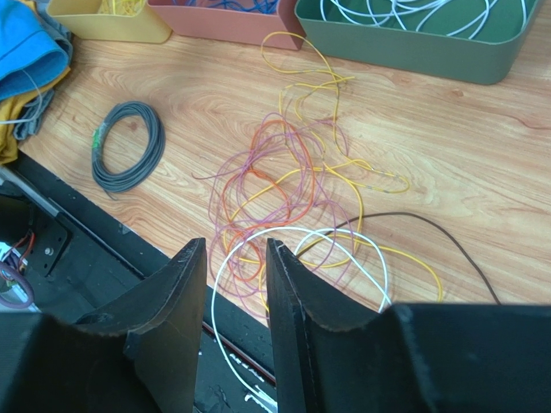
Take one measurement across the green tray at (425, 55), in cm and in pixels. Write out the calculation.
True size ≈ 17.2 cm
Edges: (311, 42), (523, 42)
Apparent size = 523 - 311 = 212 px
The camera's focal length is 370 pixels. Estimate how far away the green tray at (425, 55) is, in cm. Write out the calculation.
Distance = focal length * true size / apparent size = 370 * 17.2 / 212 = 30.0 cm
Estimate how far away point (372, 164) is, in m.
0.33
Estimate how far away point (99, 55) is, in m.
0.57
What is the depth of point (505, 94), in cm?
29.8
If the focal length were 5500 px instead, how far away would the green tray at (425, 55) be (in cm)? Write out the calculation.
Distance = focal length * true size / apparent size = 5500 * 17.2 / 212 = 446.2 cm
